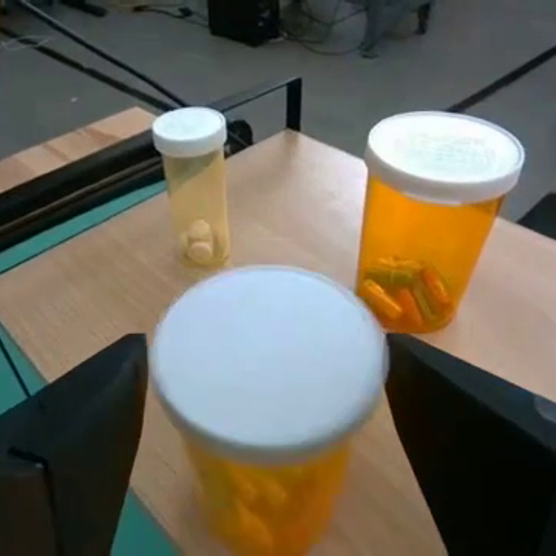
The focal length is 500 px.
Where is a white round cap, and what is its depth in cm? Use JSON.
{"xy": [269, 405], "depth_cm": 8.5}
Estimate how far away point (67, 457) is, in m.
0.06
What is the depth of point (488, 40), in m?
3.14
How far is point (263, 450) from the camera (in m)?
0.08
